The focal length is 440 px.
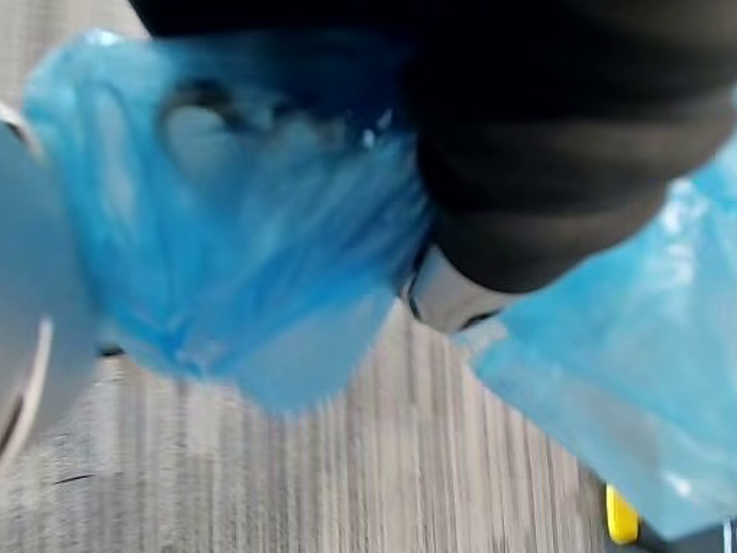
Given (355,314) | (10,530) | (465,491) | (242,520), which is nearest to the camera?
(355,314)

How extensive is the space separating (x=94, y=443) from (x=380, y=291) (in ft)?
1.73

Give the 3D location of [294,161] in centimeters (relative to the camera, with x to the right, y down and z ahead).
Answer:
(-1.3, -2.0, 7.6)

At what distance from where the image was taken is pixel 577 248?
0.07 meters

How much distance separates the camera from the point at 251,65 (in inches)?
2.72

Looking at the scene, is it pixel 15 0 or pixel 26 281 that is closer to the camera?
pixel 26 281

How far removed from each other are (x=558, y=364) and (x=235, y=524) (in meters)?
0.56

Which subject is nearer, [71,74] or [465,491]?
[71,74]

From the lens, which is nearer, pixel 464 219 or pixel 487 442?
pixel 464 219

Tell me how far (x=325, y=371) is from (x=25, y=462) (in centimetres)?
50.5

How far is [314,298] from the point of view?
96 millimetres

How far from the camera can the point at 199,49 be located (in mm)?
68

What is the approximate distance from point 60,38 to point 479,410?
2.650 feet

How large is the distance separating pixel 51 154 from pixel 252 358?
57 millimetres

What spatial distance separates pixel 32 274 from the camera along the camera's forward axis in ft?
0.25

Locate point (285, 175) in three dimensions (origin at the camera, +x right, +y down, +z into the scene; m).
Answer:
(-0.015, -0.018, 0.077)

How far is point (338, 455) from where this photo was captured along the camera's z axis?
63.5 centimetres

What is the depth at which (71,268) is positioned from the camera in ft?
0.28

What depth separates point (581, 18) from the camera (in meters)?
0.04

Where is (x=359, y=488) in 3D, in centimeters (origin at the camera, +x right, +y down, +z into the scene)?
(-1.3, 31.7, 64.8)

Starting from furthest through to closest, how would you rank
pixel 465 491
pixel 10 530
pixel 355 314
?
pixel 465 491, pixel 10 530, pixel 355 314

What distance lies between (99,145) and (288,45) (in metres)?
0.04

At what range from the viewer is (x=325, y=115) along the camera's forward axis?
7.3 cm
